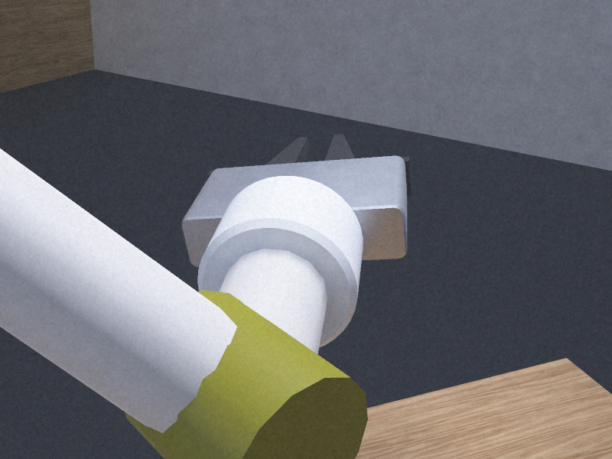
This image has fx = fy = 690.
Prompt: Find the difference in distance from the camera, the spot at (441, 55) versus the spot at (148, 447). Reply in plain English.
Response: 1.88 m.

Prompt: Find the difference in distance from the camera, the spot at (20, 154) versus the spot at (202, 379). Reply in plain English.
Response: 2.65 m.

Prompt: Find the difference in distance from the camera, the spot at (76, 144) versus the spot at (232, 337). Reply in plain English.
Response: 2.80 m.

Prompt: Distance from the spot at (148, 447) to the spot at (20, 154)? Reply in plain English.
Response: Looks like 1.85 m.

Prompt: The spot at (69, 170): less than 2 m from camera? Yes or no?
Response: no

